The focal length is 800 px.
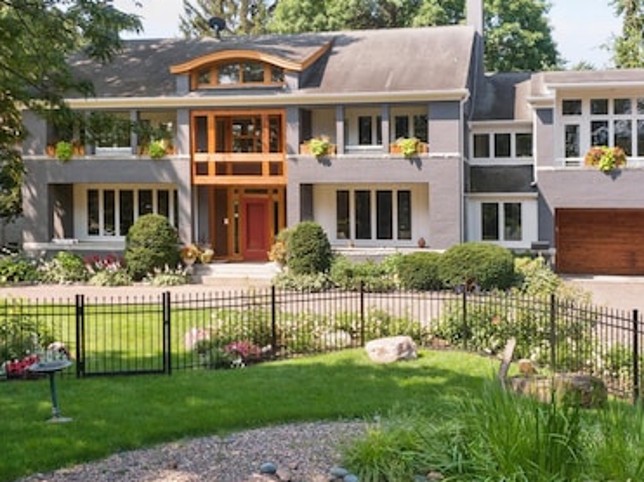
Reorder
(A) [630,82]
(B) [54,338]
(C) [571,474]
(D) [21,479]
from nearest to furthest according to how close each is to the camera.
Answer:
(C) [571,474]
(D) [21,479]
(B) [54,338]
(A) [630,82]

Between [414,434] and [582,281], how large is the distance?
59.5 ft

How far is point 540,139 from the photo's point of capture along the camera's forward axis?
26.4 metres

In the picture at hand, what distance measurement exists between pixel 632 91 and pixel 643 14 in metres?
18.0

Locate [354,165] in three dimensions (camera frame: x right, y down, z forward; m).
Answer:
(1.15, -2.60, 27.48)

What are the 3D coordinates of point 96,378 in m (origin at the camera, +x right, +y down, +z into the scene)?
(-3.64, 2.24, 13.04)

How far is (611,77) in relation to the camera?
26020 mm

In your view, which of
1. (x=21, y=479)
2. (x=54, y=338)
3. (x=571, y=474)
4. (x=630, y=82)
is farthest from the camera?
(x=630, y=82)

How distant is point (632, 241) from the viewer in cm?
2717

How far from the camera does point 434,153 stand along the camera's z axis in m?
26.7

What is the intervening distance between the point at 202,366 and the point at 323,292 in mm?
6357

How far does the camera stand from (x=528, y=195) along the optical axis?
26.6m

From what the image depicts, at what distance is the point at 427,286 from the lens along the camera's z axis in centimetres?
2317

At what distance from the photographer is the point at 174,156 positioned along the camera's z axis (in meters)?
28.9

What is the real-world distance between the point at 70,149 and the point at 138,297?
29.5ft

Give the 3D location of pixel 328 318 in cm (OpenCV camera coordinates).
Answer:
(15, 156, 1602)

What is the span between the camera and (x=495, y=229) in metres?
27.6

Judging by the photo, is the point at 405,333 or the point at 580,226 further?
the point at 580,226

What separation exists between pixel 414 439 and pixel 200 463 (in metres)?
2.47

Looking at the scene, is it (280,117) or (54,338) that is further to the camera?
(280,117)

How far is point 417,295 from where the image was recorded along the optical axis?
1766 centimetres

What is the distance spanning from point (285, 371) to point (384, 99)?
1551 centimetres

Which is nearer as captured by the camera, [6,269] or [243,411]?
[243,411]
